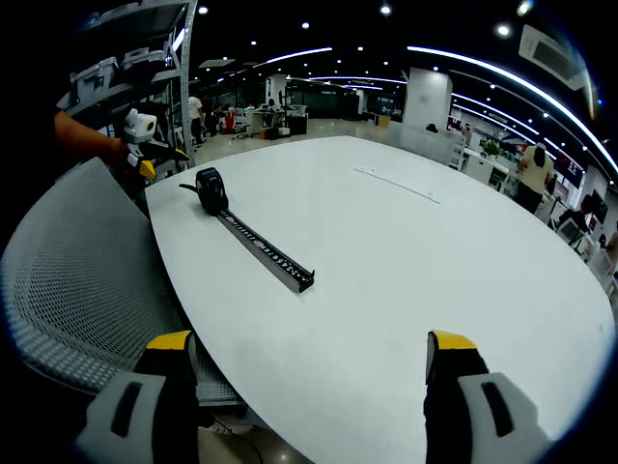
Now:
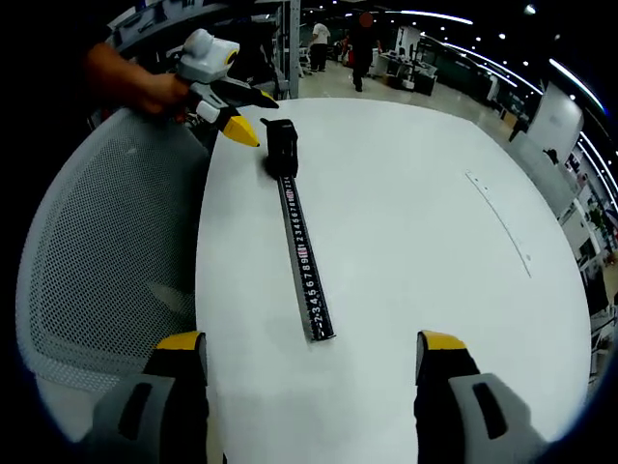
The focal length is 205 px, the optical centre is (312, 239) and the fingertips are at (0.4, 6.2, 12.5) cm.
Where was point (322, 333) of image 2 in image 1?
[304, 279]
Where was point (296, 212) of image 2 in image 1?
[241, 226]
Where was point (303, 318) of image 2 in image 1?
[285, 281]
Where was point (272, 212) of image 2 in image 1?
[221, 235]
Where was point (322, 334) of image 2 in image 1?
[304, 280]
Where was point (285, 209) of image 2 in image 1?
[231, 228]
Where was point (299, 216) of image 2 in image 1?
[244, 227]
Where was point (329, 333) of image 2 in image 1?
[308, 277]
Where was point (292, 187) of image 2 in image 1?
[229, 214]
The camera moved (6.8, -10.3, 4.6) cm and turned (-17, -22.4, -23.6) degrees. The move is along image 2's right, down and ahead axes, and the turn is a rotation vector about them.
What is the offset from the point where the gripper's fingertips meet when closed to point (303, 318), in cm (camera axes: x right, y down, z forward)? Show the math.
Same point in image 1: (285, 281)
Lens distortion: small
Corrected for the turn = (285, 281) rotated by (17, 22.4, 23.6) degrees = (362, 223)
Shift in y = 223 − 318 = -95 px
Pixels from centre = 223 − 239 = -16 px
Depth = (focal length × move down − pixels from centre × move ahead) / shift = (205 × (-10.3) − (-16) × 4.6) / (-95) = (-2111.5 − (-73.6)) / (-95) = -2037.9 / (-95) = 21.5 cm
Right of the camera ≈ -1.0 cm
Down from the camera ≈ 8.8 cm
Offset = (right, down, depth) − fingertips = (-1.0, 8.8, 21.5) − (0.4, 6.2, 12.5) = (-1.4, 2.6, 9.0) cm
Would the fingertips close on that exact spot? no
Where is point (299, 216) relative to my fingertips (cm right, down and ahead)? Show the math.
Same point in image 1: (244, 227)
Lens distortion: small
Corrected for the turn = (244, 227) rotated by (17, 22.4, 23.6) degrees = (347, 155)
Shift in y = 155 − 216 = -61 px
Pixels from centre = 155 − 239 = -84 px
Depth = (focal length × move down − pixels from centre × move ahead) / shift = (205 × (-10.3) − (-84) × 4.6) / (-61) = (-2111.5 − (-386.4)) / (-61) = -1725.1 / (-61) = 28.3 cm
Right of the camera = (x − centre x) × depth / focal length = (299 − 312) × 28.3 / 205 = -1.8 cm
Down from the camera = (y − centre y) × depth / focal length = (216 − 239) × 28.3 / 205 = -3.2 cm
Offset = (right, down, depth) − fingertips = (-1.8, -3.2, 28.3) − (0.4, 6.2, 12.5) = (-2.2, -9.4, 15.8) cm
Would the fingertips close on that exact spot? no
